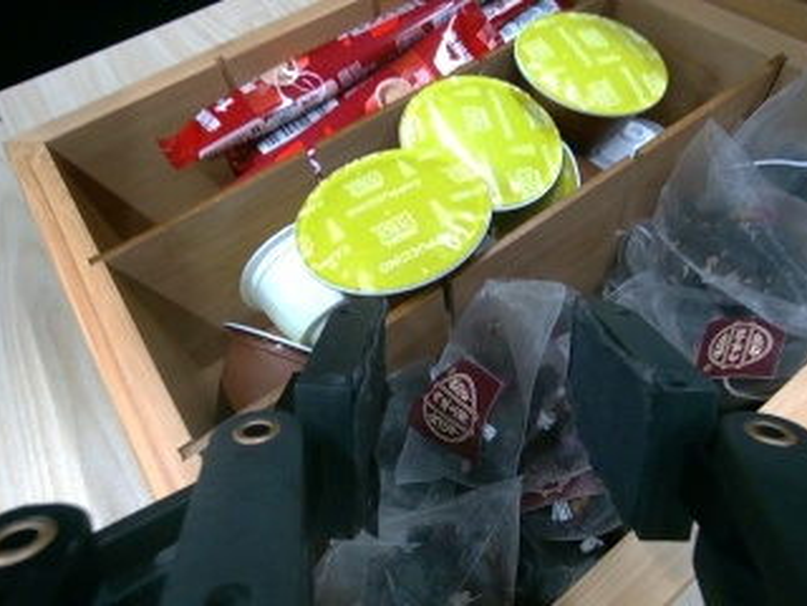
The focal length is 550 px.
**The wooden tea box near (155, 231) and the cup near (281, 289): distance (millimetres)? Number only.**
39

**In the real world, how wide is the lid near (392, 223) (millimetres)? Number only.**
52

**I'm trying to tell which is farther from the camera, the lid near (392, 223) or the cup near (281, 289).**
cup

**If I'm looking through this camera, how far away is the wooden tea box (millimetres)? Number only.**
158

